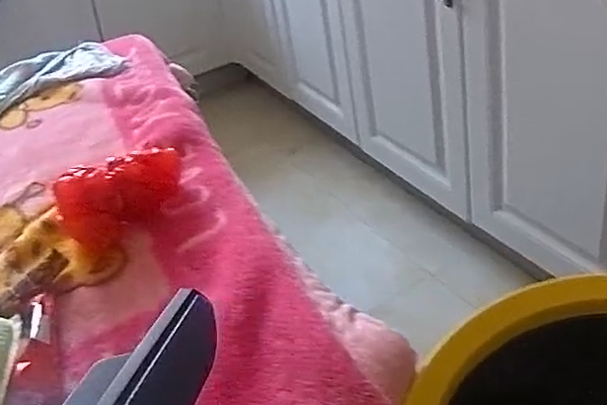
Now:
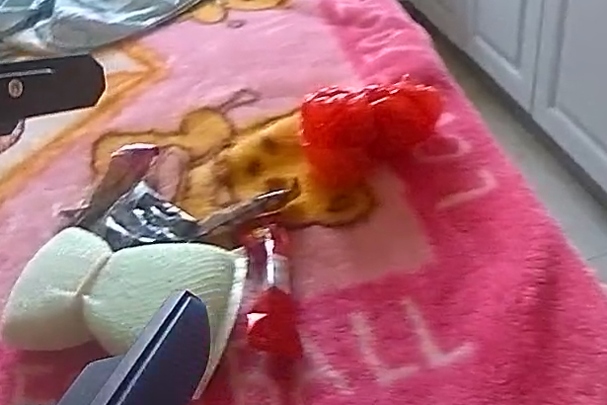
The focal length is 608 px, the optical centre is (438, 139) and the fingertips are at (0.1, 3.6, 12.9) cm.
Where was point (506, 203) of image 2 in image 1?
[231, 237]
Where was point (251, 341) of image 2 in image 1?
[19, 385]
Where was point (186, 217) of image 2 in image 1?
out of view
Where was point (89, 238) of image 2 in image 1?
out of view
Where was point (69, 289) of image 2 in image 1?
out of view
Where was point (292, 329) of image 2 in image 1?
[58, 374]
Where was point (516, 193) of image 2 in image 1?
[241, 225]
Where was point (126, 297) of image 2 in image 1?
out of view
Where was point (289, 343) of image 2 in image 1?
[55, 385]
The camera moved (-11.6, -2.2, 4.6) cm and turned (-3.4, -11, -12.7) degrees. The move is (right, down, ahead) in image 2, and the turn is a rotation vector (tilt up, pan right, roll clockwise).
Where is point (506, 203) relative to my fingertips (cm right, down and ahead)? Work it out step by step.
In image 1: (231, 237)
Lens distortion: too large to triangulate
Depth ≈ 37.6 cm
Right of the camera = (x - centre x) · depth / focal length = (506 - 438) · 37.6 / 608 = 4.2 cm
Down from the camera = (y - centre y) · depth / focal length = (203 - 139) · 37.6 / 608 = 4.0 cm
Offset = (right, down, depth) - fingertips = (4.2, 4.0, 37.6) - (0.1, 3.6, 12.9) = (4.1, 0.4, 24.7) cm
Would closing now pinch that exact spot? no
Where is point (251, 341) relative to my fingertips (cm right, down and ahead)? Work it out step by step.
In image 1: (19, 385)
Lens distortion: too large to triangulate
Depth ≈ 26.0 cm
Right of the camera ≈ -8.7 cm
Down from the camera ≈ 9.3 cm
Offset = (right, down, depth) - fingertips = (-8.7, 9.3, 26.0) - (0.1, 3.6, 12.9) = (-8.8, 5.7, 13.1) cm
Would closing now pinch that exact spot? no
